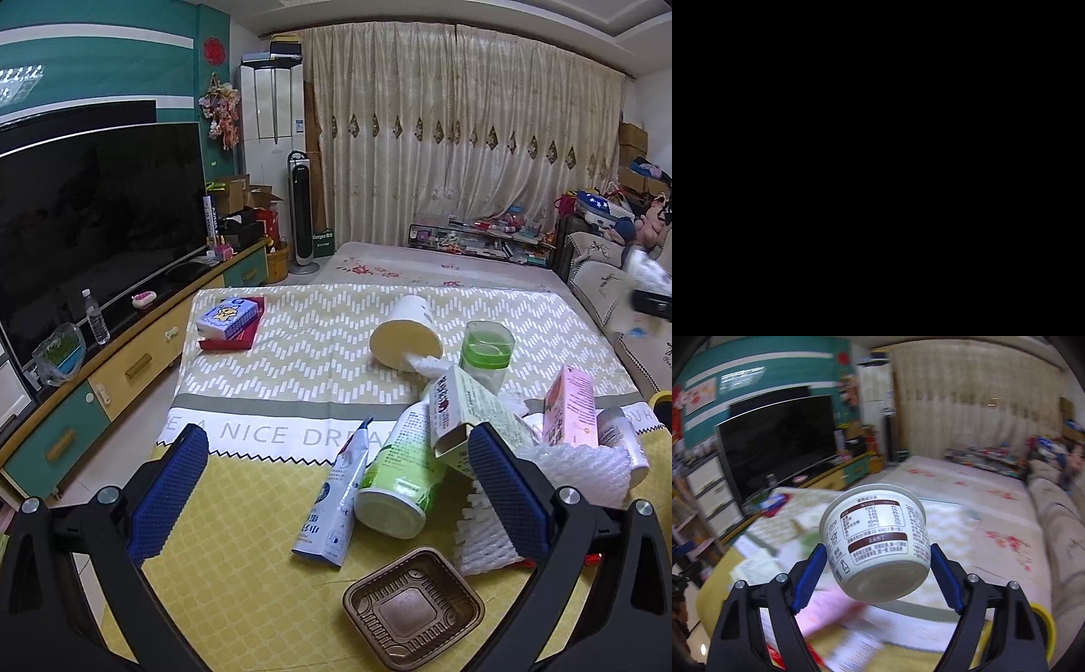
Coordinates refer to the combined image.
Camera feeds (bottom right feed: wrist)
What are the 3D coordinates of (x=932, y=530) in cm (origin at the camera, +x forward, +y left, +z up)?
(31.5, -11.7, -5.2)

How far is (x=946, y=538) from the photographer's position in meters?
0.29

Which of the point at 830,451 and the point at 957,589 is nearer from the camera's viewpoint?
the point at 957,589

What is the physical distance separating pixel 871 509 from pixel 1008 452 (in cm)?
270.8

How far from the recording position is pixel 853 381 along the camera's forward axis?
5.998ft

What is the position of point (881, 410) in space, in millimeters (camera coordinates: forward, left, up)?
(2143, -64, 1467)

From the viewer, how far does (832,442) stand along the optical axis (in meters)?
1.89

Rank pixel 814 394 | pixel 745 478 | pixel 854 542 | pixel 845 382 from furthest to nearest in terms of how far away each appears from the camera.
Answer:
pixel 845 382, pixel 814 394, pixel 745 478, pixel 854 542

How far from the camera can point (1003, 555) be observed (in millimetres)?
744

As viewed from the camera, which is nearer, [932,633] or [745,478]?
[932,633]

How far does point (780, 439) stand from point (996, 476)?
8.588 ft

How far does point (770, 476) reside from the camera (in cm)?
118.7

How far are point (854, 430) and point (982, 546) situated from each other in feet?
6.40

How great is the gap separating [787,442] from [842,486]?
2.784 feet

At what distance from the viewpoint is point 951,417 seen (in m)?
2.09

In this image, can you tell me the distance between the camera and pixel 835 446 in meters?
1.94

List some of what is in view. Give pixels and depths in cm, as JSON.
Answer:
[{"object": "white yogurt cup", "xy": [875, 540], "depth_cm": 7.9}]

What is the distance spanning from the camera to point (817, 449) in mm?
1755
